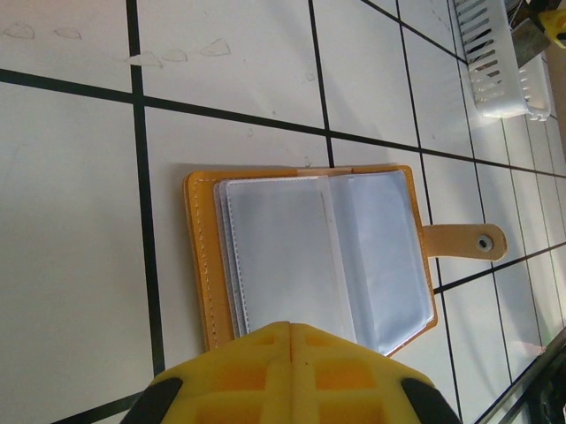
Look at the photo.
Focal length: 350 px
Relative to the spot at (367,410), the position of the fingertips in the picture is higher.
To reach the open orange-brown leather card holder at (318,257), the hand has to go right.
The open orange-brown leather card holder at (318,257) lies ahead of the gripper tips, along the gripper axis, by 0.064m.
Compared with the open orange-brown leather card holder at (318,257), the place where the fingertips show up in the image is lower.
